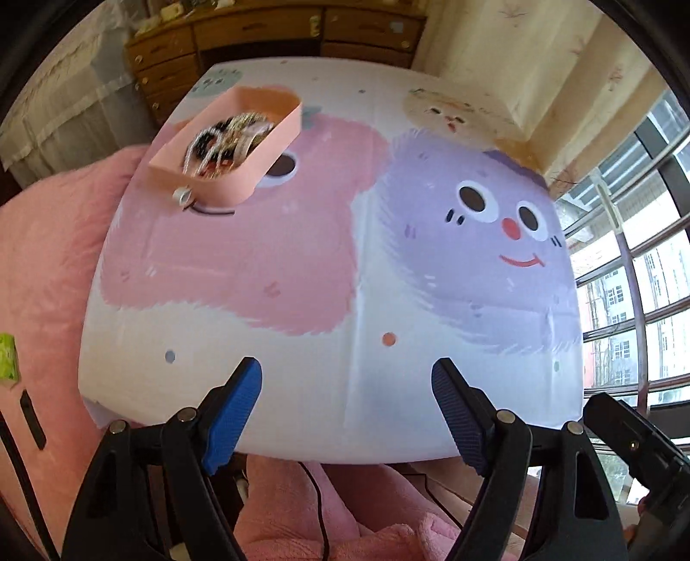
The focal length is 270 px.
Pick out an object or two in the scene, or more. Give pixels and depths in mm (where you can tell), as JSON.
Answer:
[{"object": "ring", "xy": [182, 196]}, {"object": "pink jewelry tray", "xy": [276, 153], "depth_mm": 280}, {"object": "cartoon tablecloth", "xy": [431, 345], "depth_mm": 243}]

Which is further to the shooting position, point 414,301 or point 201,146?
point 201,146

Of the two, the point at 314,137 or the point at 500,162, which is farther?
the point at 500,162

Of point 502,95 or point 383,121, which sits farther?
point 502,95

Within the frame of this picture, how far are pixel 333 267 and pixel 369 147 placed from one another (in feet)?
0.585

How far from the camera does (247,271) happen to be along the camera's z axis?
0.811 ft

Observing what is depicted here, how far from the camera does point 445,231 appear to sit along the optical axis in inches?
11.04

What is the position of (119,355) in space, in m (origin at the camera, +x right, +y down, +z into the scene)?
(-0.245, 0.069, 0.208)

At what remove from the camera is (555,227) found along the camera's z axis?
31.1cm

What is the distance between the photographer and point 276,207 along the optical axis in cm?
27.0

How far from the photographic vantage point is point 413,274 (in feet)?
0.858

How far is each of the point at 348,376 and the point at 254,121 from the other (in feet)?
1.089

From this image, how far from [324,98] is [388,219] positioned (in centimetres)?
25.0

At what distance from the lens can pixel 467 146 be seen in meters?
0.334

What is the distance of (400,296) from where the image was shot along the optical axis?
0.254 m

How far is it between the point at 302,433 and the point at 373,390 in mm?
76

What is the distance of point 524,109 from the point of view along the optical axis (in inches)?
13.74

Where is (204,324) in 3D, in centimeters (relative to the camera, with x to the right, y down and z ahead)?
(-13.4, 3.0, 22.9)
